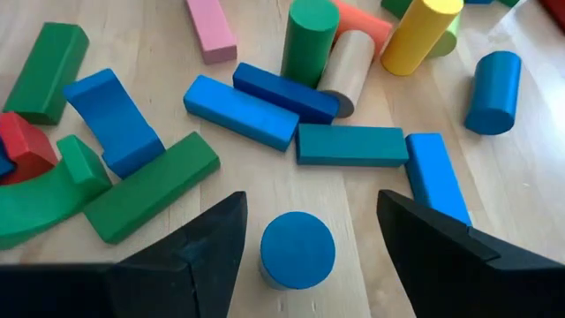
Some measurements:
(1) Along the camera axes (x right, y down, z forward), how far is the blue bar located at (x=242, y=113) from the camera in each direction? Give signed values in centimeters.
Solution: (-2.5, -2.9, 18.5)
